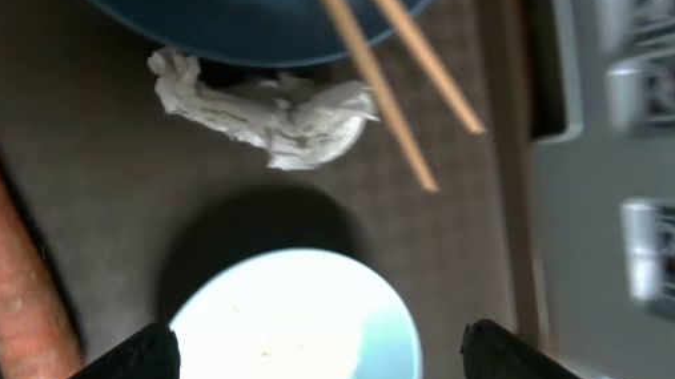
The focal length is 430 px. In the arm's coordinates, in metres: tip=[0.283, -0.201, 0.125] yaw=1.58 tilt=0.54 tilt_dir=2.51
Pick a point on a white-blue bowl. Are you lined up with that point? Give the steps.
White-blue bowl: pixel (357, 285)
Where the gripper would land: (245, 268)
Error right in the image: about 0.053 m
Error up in the image: about -0.012 m
Image right, in the arm's axes = (cos(yaw), sin(yaw)) = (cos(1.58), sin(1.58)) = (-0.009, 1.000)
Image up, in the arm's axes = (-sin(yaw), cos(yaw)) = (-1.000, -0.009)
Move = error right * image right + error up * image up = 0.053 * (-0.009, 1.000) + (-0.012) * (-1.000, -0.009) = (0.012, 0.053) m
Goal = tip + move = (0.283, -0.201) + (0.012, 0.053) = (0.295, -0.148) m
Length of the move = sqrt(0.012^2 + 0.053^2) = 0.054 m
Lined up (within 0.02 m)? 0.054 >= 0.02, so no
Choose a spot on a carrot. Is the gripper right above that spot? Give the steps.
Carrot: pixel (31, 334)
Where the gripper would land: (245, 268)
Error right in the image: about -0.080 m
Error up in the image: about -0.025 m
Image right, in the arm's axes = (cos(yaw), sin(yaw)) = (cos(1.58), sin(1.58)) = (-0.009, 1.000)
Image up, in the arm's axes = (-sin(yaw), cos(yaw)) = (-1.000, -0.009)
Move = error right * image right + error up * image up = -0.080 * (-0.009, 1.000) + (-0.025) * (-1.000, -0.009) = (0.026, -0.080) m
Goal = tip + move = (0.283, -0.201) + (0.026, -0.080) = (0.309, -0.281) m
Length of the move = sqrt(0.026^2 + (-0.080)^2) = 0.084 m
Lined up (within 0.02 m)? 0.084 >= 0.02, so no
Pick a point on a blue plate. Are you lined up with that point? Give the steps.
Blue plate: pixel (221, 3)
Where the gripper would land: (245, 268)
Error right in the image: about -0.005 m
Error up in the image: about 0.119 m
Image right, in the arm's axes = (cos(yaw), sin(yaw)) = (cos(1.58), sin(1.58)) = (-0.009, 1.000)
Image up, in the arm's axes = (-sin(yaw), cos(yaw)) = (-1.000, -0.009)
Move = error right * image right + error up * image up = -0.005 * (-0.009, 1.000) + 0.119 * (-1.000, -0.009) = (-0.119, -0.006) m
Goal = tip + move = (0.283, -0.201) + (-0.119, -0.006) = (0.164, -0.207) m
Length of the move = sqrt((-0.119)^2 + (-0.006)^2) = 0.119 m
Lined up (within 0.02 m)? 0.119 >= 0.02, so no
